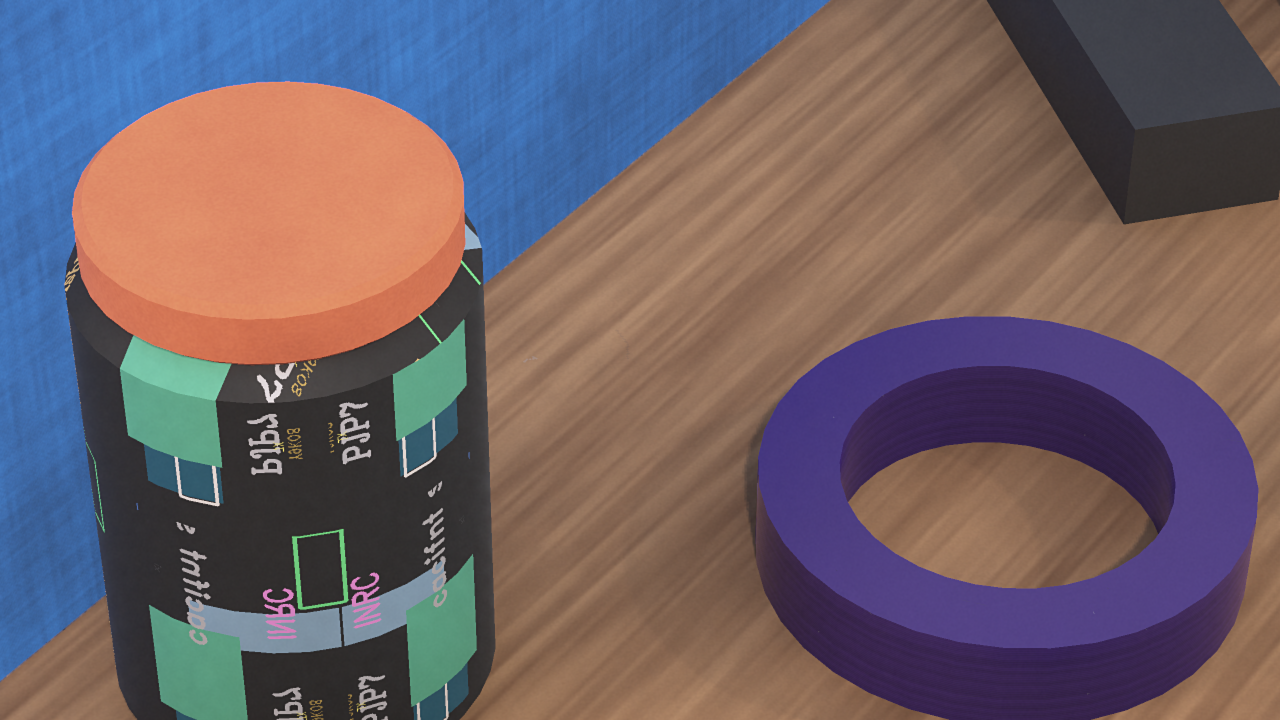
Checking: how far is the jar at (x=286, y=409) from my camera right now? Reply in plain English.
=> Looks like 65 cm.
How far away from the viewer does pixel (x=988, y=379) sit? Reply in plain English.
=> About 80 cm from the camera.
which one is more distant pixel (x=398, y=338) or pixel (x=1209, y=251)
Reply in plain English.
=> Pixel (x=1209, y=251), it's more distant.
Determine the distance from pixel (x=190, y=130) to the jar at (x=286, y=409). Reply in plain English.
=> 7 cm
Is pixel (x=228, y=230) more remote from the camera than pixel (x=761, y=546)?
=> No
